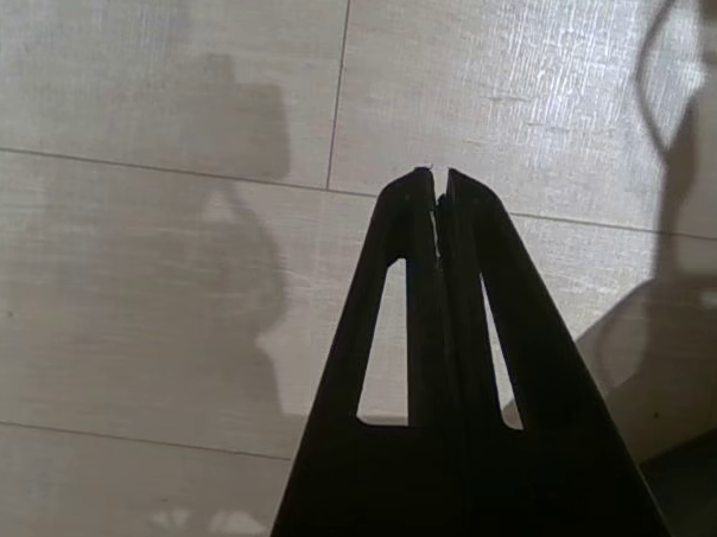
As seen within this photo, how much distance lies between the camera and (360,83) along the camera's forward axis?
48.6 centimetres

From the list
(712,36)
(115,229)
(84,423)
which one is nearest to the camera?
(712,36)

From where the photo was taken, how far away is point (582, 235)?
509mm

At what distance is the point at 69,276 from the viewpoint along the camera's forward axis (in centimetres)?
52.9

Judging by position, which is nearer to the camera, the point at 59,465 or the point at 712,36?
the point at 712,36

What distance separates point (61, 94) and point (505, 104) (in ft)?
0.93

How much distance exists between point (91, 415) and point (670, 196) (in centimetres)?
42.5

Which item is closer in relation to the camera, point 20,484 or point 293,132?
point 293,132

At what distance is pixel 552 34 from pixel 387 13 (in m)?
0.10

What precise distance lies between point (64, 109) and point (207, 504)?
0.30 meters

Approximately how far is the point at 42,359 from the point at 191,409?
0.11 meters

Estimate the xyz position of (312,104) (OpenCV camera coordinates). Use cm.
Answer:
(-2.9, -10.5, 49.0)

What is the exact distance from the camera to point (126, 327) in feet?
1.76

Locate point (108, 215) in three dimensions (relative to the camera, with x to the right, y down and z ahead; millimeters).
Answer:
(-166, -36, 515)

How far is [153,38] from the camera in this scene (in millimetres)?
481

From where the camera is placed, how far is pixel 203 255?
1.709 feet

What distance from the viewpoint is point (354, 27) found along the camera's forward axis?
47.6 cm

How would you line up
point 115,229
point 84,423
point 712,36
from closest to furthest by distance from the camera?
point 712,36 → point 115,229 → point 84,423

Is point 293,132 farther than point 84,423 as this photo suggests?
No

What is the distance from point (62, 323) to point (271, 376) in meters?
0.15

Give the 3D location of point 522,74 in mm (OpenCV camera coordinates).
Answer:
(103, -123, 480)

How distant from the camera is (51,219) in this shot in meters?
0.52

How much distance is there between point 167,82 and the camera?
489 millimetres
